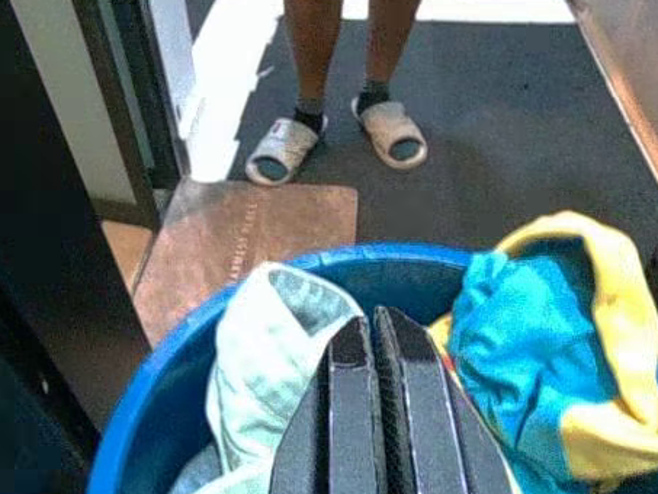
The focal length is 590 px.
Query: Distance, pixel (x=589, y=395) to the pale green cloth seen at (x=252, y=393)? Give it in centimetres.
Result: 18.9
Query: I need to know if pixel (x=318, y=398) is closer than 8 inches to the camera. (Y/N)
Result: Y
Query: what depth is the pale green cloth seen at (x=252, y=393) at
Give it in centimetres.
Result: 30.1
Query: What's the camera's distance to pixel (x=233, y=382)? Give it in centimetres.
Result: 30.3
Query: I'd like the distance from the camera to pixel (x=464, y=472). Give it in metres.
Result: 0.072
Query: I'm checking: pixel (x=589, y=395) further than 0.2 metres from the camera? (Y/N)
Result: Y
